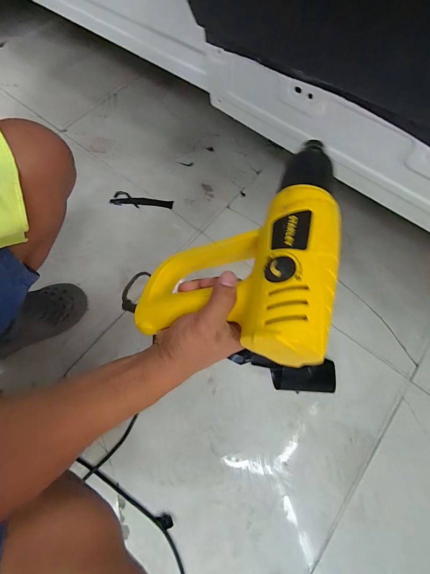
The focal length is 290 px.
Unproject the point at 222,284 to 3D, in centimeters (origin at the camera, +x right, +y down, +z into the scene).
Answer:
(0.7, -0.3, 26.9)

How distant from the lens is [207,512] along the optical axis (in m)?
0.576

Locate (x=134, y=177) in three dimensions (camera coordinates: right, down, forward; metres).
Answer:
(-0.242, -0.331, 0.843)

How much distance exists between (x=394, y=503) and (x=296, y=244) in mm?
637

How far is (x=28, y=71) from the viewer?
1.045 m

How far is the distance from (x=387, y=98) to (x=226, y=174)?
0.467m

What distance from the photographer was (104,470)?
0.580 metres

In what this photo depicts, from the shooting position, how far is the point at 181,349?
267 millimetres

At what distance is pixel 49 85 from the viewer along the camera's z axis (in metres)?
1.015

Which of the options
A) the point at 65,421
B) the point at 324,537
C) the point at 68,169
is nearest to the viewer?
the point at 65,421

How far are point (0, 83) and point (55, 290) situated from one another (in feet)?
3.042

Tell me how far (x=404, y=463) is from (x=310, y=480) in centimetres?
19.8

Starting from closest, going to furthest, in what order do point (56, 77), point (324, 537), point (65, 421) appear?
point (65, 421), point (324, 537), point (56, 77)

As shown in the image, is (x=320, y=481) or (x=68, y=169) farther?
(x=320, y=481)

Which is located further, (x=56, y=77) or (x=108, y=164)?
(x=56, y=77)

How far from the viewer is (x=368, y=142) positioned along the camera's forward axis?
387 mm

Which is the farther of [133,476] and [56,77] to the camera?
[56,77]

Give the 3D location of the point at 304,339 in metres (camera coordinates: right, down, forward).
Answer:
(0.068, 0.039, 0.223)

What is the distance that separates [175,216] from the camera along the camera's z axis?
807 millimetres

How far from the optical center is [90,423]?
0.271 m

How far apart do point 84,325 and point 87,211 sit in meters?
0.330

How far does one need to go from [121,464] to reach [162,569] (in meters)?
0.185

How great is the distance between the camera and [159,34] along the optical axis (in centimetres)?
49.7
